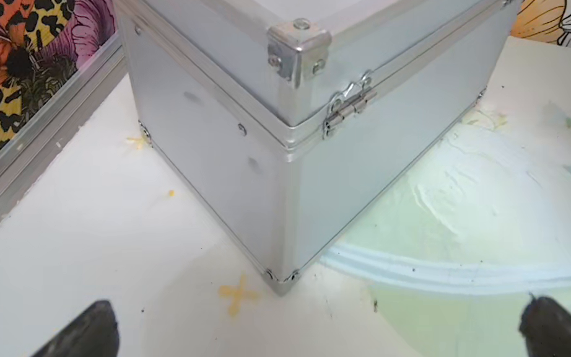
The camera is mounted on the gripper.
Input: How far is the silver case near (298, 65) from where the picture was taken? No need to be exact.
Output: 0.14 m.
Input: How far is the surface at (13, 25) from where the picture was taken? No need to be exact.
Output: 0.34 m.
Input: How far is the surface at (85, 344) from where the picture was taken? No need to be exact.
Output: 0.09 m.
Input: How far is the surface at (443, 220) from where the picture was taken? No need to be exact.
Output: 0.29 m.
